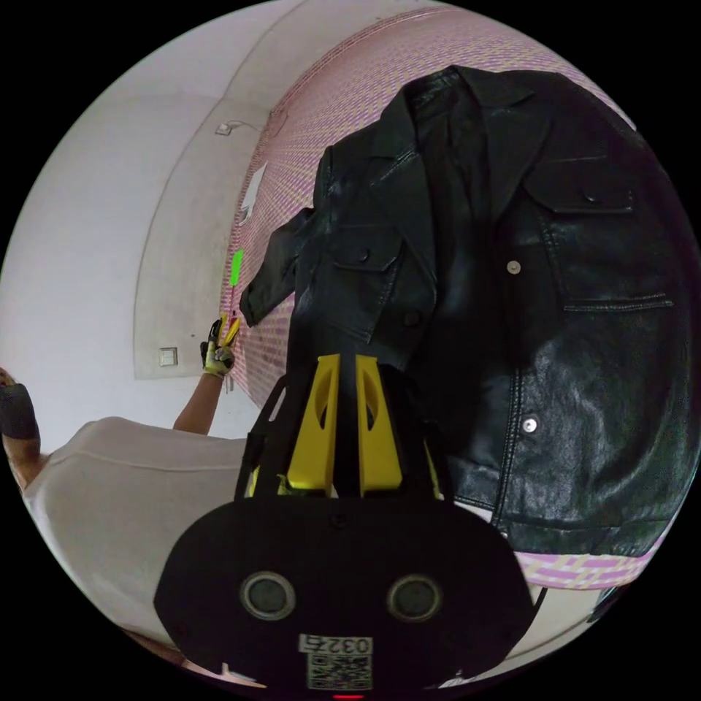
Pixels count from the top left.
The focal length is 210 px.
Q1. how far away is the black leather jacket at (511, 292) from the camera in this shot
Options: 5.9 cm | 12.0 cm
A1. 12.0 cm

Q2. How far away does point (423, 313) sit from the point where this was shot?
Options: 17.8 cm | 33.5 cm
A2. 17.8 cm

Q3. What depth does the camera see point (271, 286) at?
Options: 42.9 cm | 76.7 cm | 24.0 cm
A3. 42.9 cm

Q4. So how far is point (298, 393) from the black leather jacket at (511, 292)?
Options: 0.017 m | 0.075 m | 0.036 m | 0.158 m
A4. 0.158 m

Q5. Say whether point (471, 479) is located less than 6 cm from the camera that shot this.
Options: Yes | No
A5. No

